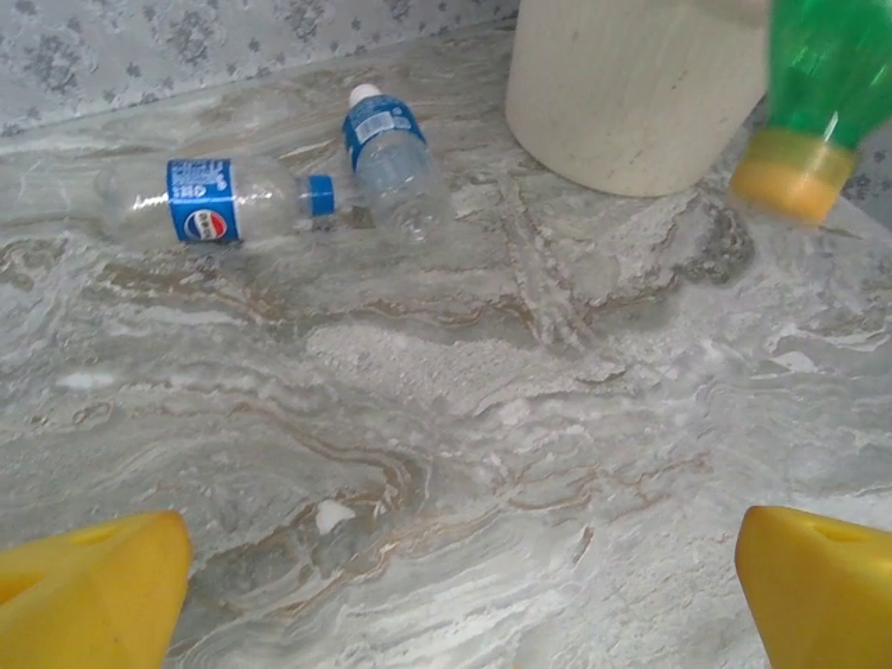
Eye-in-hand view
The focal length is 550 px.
how far ahead along the gripper direction is the green bottle at (x=825, y=77) Answer: 100mm
is the green bottle at (x=825, y=77) more right than the gripper fingers Answer: Yes
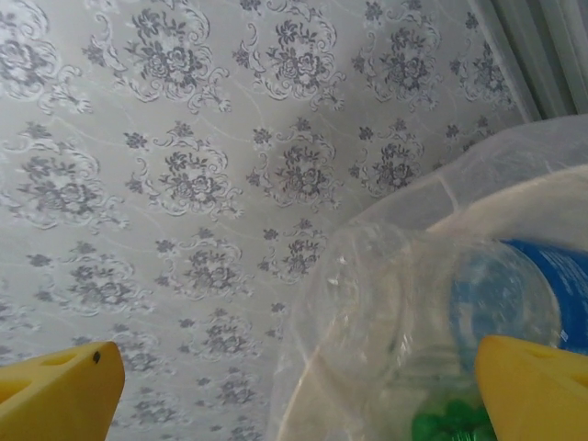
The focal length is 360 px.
how far ahead along the gripper direction is the liner at (x=432, y=198) Answer: 85mm
is the liner at (x=432, y=198) more right than the gripper fingers Answer: Yes
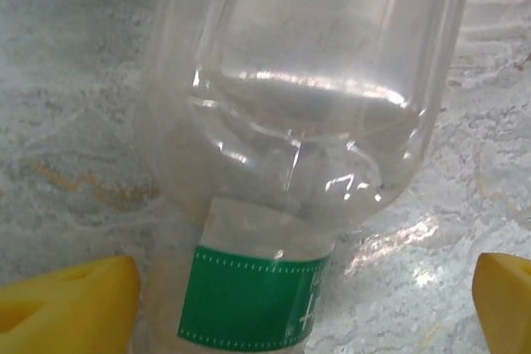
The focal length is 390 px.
is the green label at (x=246, y=300) more right than the gripper fingers Answer: No
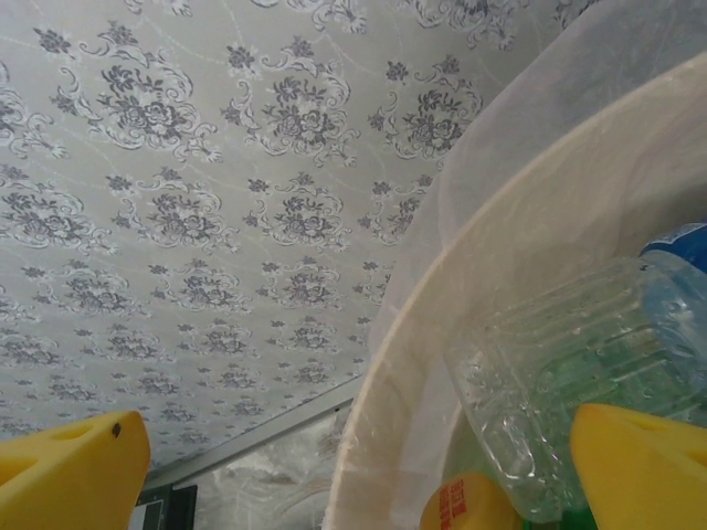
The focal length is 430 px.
is the yellow cap at (x=475, y=502) more right than the gripper fingers Answer: Yes
